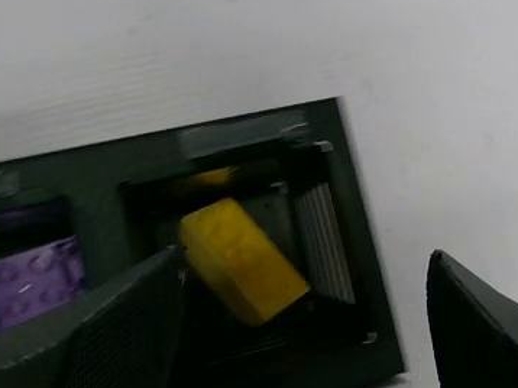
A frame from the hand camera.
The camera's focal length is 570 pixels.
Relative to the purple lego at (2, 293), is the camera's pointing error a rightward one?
yes

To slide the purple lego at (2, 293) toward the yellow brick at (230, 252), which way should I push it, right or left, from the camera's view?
right

